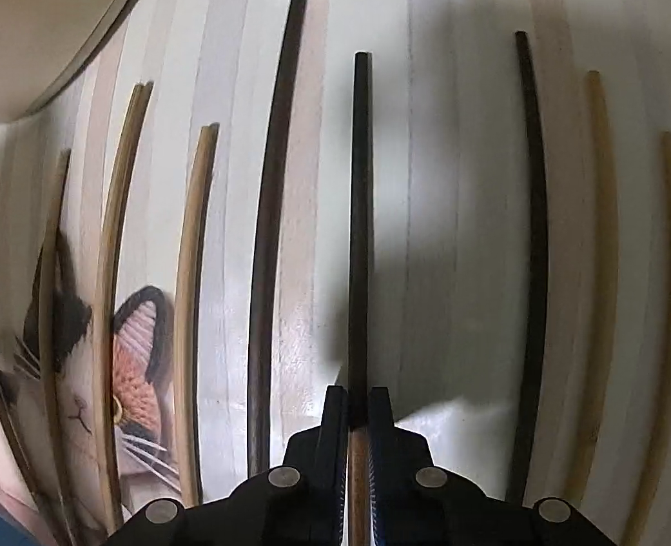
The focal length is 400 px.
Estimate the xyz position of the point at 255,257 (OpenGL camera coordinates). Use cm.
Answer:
(-2.9, 0.6, -14.2)

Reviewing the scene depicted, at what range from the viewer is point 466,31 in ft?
0.40

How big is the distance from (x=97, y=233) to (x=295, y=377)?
4.39 inches

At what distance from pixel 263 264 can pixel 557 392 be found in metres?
0.12

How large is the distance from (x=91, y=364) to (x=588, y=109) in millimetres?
238

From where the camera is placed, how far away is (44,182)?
0.546 feet

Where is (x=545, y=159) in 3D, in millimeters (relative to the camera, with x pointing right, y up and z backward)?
(71, 40, -119)

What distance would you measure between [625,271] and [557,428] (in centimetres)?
6.3

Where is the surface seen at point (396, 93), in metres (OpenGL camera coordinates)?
(0.021, 0.063, -0.129)

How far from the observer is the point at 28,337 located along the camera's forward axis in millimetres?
175

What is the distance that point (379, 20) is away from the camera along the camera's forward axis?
0.420 feet

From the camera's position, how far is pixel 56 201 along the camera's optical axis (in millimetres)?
164

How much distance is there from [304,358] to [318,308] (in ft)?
0.06

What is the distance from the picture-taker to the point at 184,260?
148 millimetres

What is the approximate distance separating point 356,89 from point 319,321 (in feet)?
0.27

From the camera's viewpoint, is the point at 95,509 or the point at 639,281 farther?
the point at 95,509

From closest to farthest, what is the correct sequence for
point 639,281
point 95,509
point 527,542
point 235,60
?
point 527,542 → point 639,281 → point 235,60 → point 95,509

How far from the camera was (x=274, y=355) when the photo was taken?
143 mm

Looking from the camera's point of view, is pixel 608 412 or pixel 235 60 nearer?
pixel 608 412

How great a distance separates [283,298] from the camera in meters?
0.14

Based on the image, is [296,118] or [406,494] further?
[296,118]

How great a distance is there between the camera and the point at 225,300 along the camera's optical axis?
146mm

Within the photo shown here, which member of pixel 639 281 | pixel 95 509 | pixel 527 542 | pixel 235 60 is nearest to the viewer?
pixel 527 542
